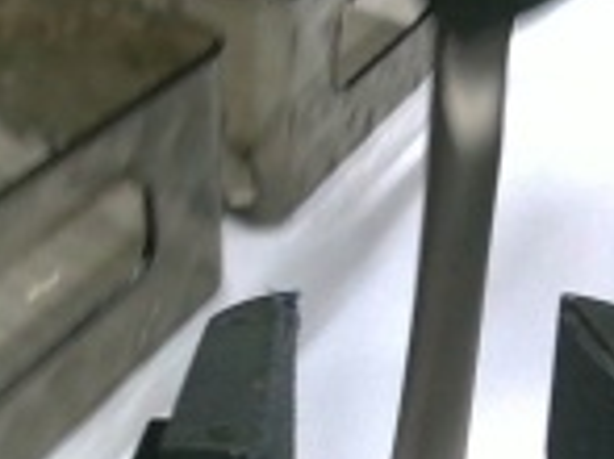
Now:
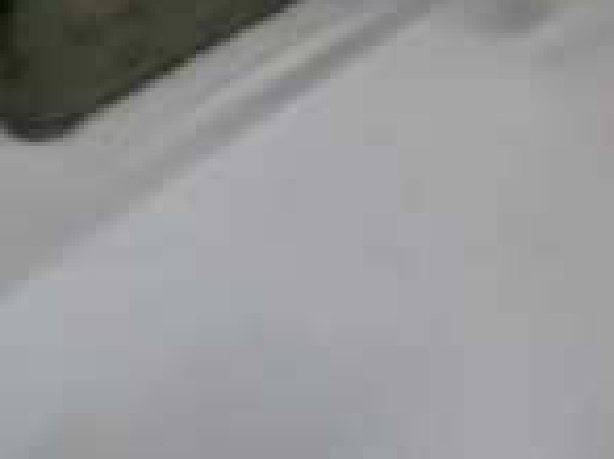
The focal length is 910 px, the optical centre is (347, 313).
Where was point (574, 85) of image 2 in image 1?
out of view
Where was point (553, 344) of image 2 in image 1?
out of view
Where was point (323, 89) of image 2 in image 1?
out of view
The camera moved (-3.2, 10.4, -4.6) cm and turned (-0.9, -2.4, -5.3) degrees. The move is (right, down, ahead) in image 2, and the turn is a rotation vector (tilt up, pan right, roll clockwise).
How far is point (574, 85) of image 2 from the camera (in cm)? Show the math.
Match in image 1: out of view, so can't triangulate
Depth by eye ≈ 26.9 cm
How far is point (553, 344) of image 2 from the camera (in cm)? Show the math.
Match in image 1: out of view, so can't triangulate
Depth by eye ≈ 19.5 cm
